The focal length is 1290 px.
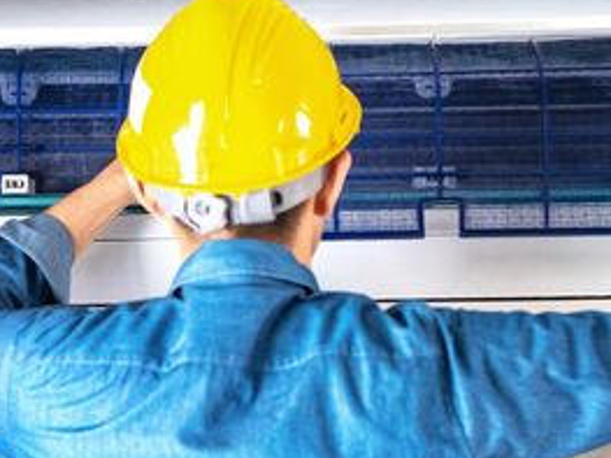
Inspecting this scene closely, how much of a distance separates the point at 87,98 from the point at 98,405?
0.65 meters

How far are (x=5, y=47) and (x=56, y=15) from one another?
9 cm

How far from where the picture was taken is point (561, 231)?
169cm

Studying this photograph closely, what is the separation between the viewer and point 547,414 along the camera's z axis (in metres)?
1.16

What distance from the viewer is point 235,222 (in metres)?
1.26

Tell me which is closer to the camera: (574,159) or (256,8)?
(256,8)

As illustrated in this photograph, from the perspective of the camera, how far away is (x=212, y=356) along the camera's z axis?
3.79ft

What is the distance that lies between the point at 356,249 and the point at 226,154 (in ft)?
1.56

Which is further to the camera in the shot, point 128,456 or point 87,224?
point 87,224

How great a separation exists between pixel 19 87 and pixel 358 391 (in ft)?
2.56

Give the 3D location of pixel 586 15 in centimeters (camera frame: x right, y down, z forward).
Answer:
(36, -27, 168)

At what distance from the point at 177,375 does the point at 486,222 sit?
66 cm

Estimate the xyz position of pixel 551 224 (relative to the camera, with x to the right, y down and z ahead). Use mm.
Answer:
(320, -6, 1695)

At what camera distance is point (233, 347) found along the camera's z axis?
3.80ft

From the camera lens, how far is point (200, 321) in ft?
3.86

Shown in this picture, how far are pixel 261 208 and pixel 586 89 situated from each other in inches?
25.2

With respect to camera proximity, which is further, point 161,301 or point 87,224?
point 87,224

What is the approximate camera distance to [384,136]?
1.71 meters

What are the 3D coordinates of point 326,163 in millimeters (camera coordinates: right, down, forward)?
(21, -65, 1310)

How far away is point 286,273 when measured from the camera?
1.22 metres

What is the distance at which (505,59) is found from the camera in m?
1.73
